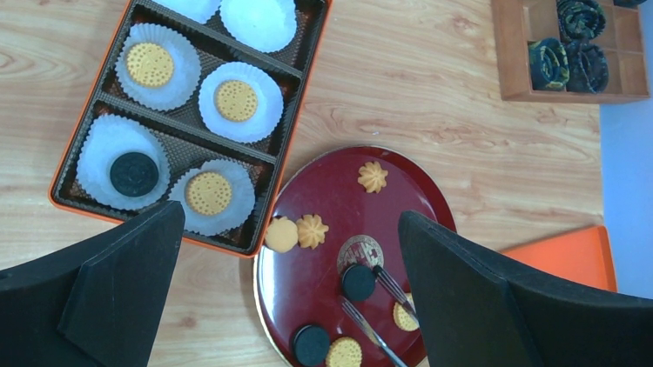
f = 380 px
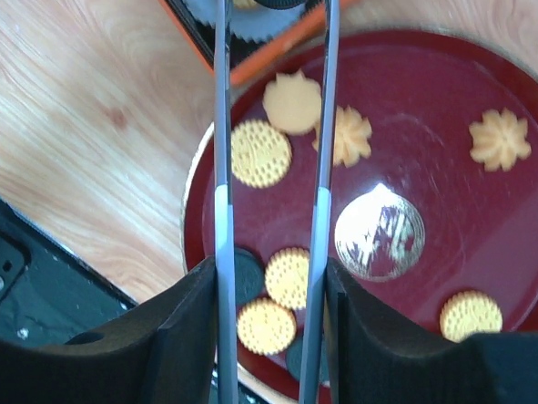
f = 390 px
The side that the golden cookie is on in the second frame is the right.
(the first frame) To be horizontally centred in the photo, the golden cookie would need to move right.
